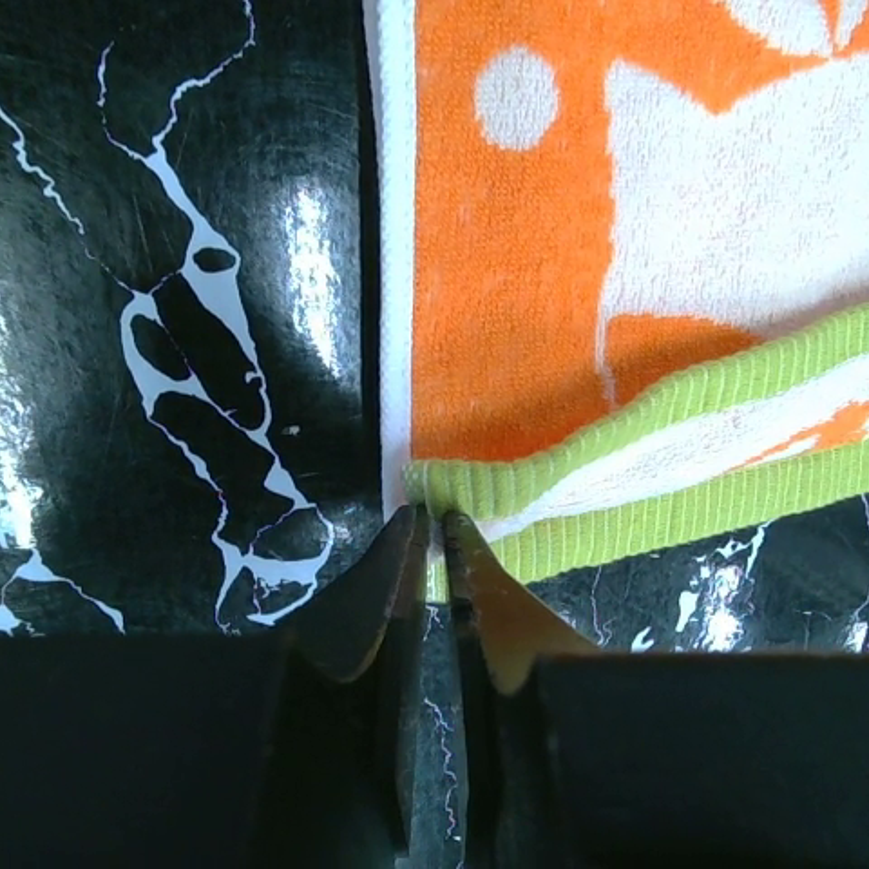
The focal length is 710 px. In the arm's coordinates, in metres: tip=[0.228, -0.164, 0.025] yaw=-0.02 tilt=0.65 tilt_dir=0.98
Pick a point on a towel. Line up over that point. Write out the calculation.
Towel: at (701, 281)
Going straight down, the gripper lands at: (435, 532)
Error right in the picture ≈ 0.070 m
Error up in the picture ≈ 0.049 m
Picture right, in the arm's axes = (cos(yaw), sin(yaw)) = (cos(-0.02), sin(-0.02)) = (1.000, -0.020)
Picture up, in the arm's axes = (-sin(yaw), cos(yaw)) = (0.020, 1.000)
Move = error right × picture right + error up × picture up = 0.070 × (1.000, -0.020) + 0.049 × (0.020, 1.000) = (0.071, 0.048) m
Goal = tip + move = (0.228, -0.164) + (0.071, 0.048) = (0.299, -0.116) m
Length of the move = √(0.071² + 0.048²) = 0.086 m
Already lined up (within 0.02 m)? 0.086 ≥ 0.02, so no
